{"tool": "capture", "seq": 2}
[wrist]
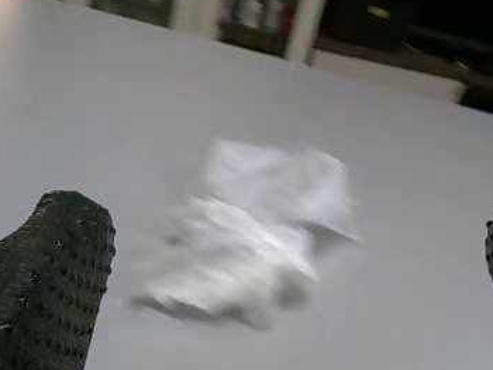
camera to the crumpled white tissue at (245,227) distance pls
31.2 cm
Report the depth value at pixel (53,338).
7.5 cm
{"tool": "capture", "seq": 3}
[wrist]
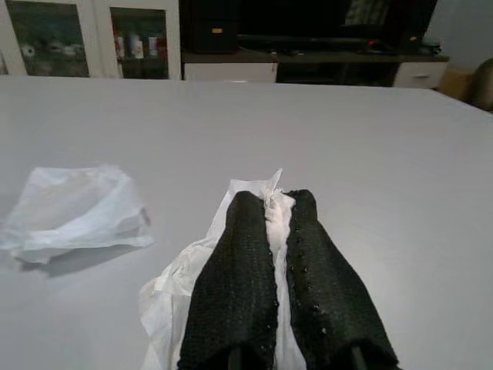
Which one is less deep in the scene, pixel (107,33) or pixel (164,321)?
Pixel (164,321)
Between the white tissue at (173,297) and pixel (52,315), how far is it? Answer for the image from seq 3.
14.8 cm
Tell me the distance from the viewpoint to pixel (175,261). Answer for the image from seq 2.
29.2 cm
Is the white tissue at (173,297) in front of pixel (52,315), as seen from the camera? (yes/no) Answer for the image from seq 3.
Yes
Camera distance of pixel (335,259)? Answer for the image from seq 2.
32.6 cm
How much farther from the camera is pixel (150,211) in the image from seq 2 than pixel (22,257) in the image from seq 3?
11.7 cm
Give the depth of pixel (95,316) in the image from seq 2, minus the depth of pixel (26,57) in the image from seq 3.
-108.9 cm
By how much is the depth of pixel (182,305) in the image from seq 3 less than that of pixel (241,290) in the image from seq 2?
20.2 cm
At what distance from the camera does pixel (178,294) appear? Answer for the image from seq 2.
27.1 cm
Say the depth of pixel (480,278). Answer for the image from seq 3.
23.8 cm
